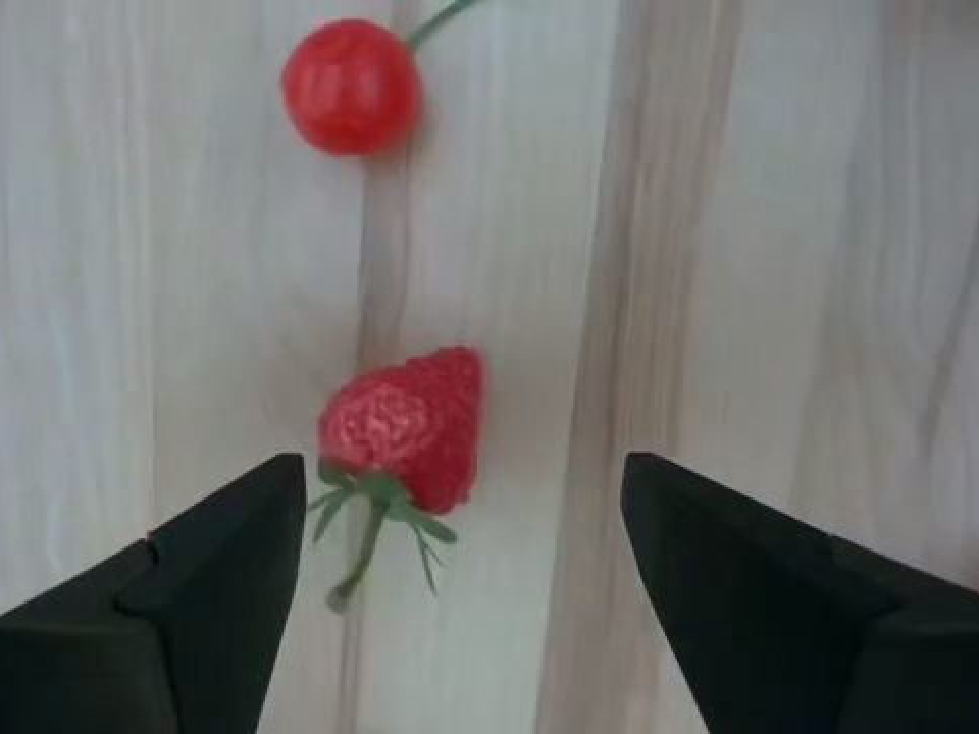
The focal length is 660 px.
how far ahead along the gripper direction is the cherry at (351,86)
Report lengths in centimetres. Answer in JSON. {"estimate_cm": 2.8}
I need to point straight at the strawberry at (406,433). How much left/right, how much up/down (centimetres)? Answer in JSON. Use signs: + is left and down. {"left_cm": 1.1, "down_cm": -0.6}
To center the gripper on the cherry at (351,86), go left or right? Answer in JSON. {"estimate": "left"}
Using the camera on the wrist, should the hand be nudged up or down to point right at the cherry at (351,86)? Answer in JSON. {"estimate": "up"}
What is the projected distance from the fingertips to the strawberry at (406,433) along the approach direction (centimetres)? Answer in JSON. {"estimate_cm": 1.0}
